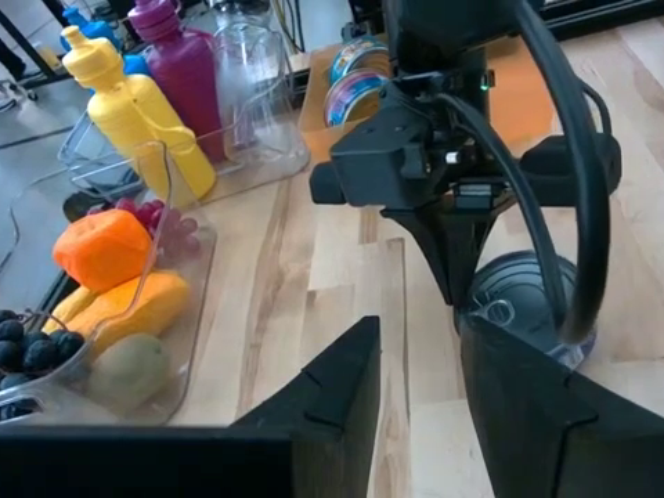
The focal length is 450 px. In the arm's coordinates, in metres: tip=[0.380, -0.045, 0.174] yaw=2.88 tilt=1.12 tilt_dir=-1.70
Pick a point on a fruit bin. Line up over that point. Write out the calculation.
Fruit bin: pixel (75, 399)
Where the gripper would land: below the picture
Offset right in the picture ≈ -0.259 m
Offset up in the picture ≈ 0.071 m
Picture right, in the arm's axes = (cos(yaw), sin(yaw)) = (cos(2.88), sin(2.88)) = (-0.966, 0.259)
Picture up, in the arm's axes = (-sin(yaw), cos(yaw)) = (-0.259, -0.966)
Move = offset right × picture right + offset up × picture up = -0.259 × (-0.966, 0.259) + 0.071 × (-0.259, -0.966) = (0.232, -0.136) m
Target = tip + move = (0.380, -0.045) + (0.232, -0.136) = (0.612, -0.181) m
Distance to move = √(0.232² + (-0.136)²) = 0.269 m
Lined up already (within 0.02 m)? 0.269 ≥ 0.02, so no
